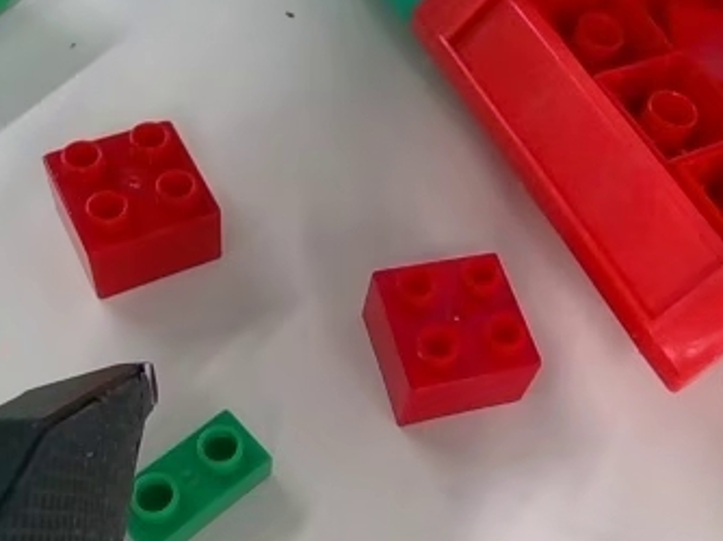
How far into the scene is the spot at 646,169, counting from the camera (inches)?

approx. 8.0 inches

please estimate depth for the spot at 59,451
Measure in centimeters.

approx. 7.6 centimeters

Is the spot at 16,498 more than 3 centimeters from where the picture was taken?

yes

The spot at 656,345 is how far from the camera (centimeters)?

approx. 19.5 centimeters

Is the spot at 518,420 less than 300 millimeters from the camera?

yes

